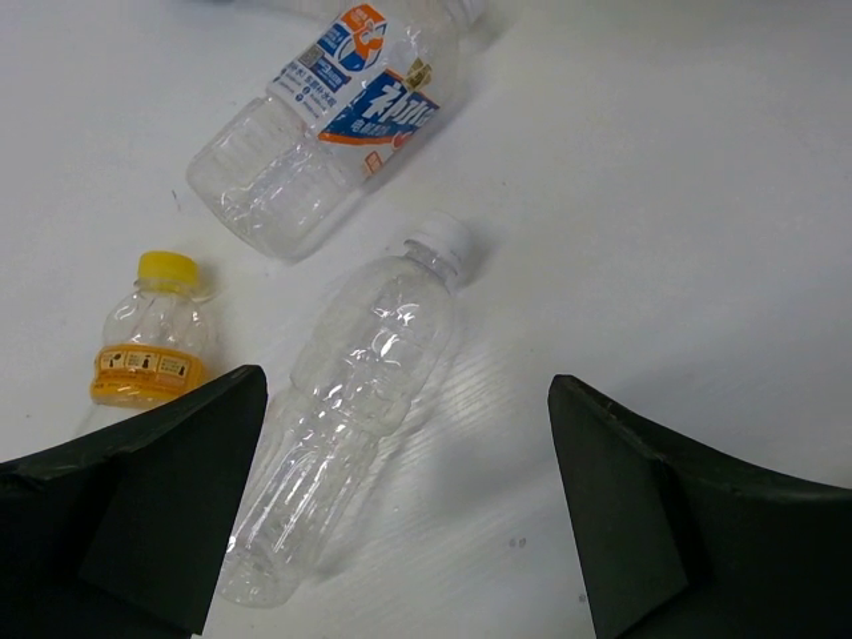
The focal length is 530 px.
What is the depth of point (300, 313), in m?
0.32
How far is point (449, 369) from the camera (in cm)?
29.3
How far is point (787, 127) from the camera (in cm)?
28.4
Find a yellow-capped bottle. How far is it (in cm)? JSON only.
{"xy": [157, 333], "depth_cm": 28.2}
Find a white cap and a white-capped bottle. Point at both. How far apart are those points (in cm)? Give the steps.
White cap: pixel (442, 233), depth ≈ 26.6 cm
White-capped bottle: pixel (365, 87), depth ≈ 26.6 cm
Offset across the image ≈ 8.5 cm
Depth offset = 26.6 − 26.6 = 0.0 cm
Total distance = √(offset across the image² + depth offset²) = √(8.5² + 0.0²) = 8.5 cm
